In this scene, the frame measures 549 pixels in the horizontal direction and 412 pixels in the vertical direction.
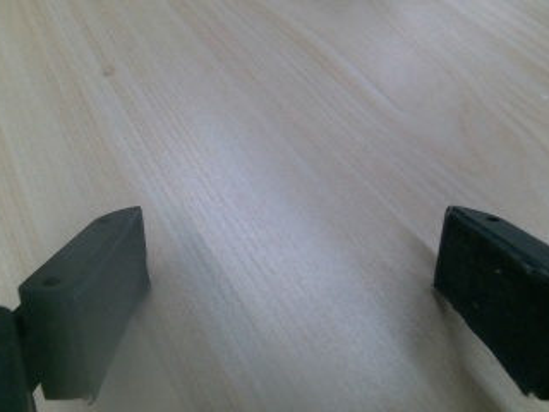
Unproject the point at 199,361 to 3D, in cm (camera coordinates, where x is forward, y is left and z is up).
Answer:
(9.3, 1.9, -3.9)

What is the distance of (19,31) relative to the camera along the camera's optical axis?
14.9 cm

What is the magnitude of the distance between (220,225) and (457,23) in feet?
0.432

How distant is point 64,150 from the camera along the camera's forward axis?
0.399ft

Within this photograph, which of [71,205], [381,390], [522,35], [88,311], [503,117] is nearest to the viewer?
[88,311]

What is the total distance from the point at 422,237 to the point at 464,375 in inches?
1.45

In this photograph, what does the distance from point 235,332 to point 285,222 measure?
0.113 feet

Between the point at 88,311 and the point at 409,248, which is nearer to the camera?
the point at 88,311

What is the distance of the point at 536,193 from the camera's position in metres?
0.119

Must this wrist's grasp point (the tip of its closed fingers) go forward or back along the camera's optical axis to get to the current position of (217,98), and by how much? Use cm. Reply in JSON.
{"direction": "forward", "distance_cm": 2.2}

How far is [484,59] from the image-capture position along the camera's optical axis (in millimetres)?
147

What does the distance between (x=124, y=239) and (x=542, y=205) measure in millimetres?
121

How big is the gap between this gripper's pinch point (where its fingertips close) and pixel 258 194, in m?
0.014

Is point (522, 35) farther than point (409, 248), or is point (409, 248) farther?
point (522, 35)

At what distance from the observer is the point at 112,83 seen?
13.7 cm

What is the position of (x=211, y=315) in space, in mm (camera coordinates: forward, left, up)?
(98, 17, -29)

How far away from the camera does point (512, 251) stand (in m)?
0.069

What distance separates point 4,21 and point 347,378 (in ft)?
0.620

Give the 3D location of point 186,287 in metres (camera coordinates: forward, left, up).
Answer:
(0.102, 0.024, -0.022)

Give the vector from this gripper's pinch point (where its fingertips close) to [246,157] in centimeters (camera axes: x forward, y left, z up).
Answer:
(1.0, 1.3, 2.2)

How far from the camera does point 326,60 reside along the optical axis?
0.477 feet

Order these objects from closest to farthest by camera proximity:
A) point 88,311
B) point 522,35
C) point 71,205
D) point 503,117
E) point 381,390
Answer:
point 88,311 < point 381,390 < point 71,205 < point 503,117 < point 522,35

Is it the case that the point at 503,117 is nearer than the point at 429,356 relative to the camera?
No

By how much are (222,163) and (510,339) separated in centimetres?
8.8

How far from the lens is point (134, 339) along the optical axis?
9.5cm

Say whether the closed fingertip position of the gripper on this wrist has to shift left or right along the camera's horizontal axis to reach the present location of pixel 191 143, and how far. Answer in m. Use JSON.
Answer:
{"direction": "left", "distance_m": 0.032}

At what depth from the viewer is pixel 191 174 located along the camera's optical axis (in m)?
0.119
